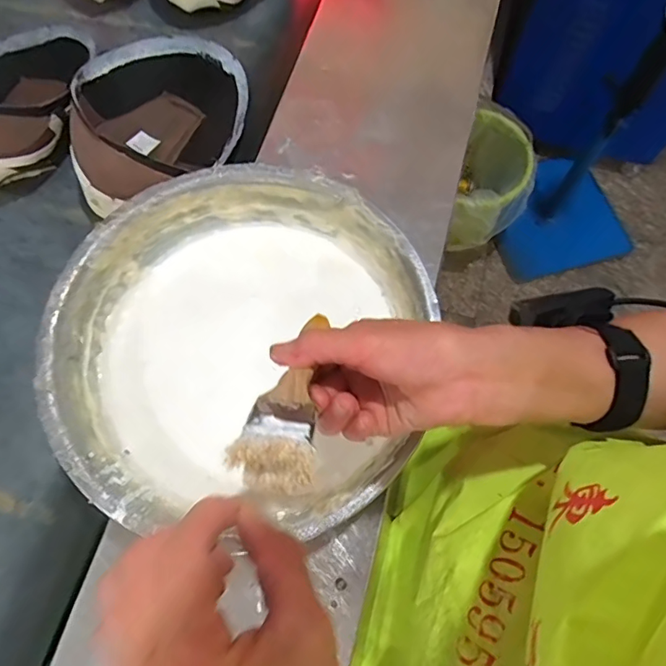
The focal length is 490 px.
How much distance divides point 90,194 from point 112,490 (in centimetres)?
33.8

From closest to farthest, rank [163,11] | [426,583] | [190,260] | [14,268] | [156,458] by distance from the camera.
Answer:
1. [426,583]
2. [156,458]
3. [190,260]
4. [14,268]
5. [163,11]

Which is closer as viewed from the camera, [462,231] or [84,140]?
[84,140]

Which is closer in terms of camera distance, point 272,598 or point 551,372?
point 272,598

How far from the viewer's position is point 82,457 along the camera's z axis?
385 mm

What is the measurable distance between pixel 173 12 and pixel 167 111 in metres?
0.20

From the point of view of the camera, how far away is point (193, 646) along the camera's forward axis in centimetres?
15.7

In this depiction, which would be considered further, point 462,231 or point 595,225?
point 595,225

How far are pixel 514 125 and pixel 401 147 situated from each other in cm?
63.5

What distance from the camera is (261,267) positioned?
503 millimetres

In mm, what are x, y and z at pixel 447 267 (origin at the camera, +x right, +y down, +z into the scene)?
(304, -176, 1313)

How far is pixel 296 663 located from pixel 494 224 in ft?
3.38

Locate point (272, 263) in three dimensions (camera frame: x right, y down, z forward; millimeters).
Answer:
(-62, -71, 503)

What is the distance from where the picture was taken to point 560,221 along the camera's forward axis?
52.48 inches

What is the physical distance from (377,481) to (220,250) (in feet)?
0.92

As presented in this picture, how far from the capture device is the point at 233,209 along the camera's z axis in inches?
19.58

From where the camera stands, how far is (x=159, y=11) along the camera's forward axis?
720 millimetres

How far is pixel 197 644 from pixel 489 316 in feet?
3.84

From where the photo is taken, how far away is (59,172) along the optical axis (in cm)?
62.0

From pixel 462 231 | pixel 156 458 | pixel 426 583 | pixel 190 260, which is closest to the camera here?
pixel 426 583

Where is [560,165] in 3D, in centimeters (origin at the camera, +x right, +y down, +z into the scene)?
(59.6, -43.9, 129.2)

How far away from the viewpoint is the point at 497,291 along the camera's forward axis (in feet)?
4.13

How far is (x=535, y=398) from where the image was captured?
0.965 ft
